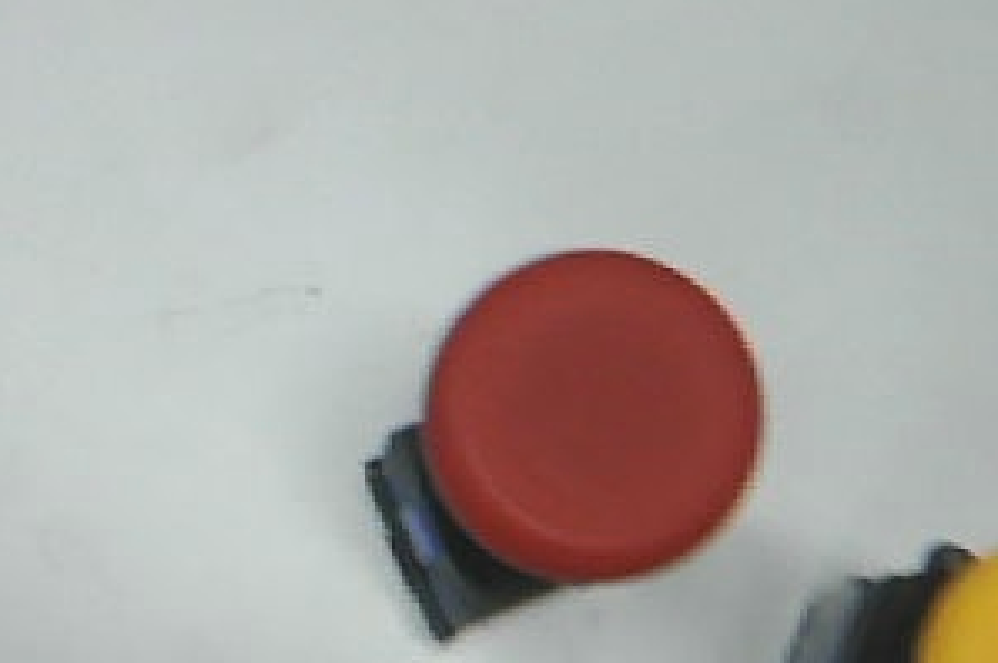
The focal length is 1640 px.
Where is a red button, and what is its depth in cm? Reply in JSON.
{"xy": [594, 400], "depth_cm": 17.7}
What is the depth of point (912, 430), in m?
0.260
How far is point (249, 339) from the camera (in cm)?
24.9
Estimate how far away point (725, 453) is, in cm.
17.8
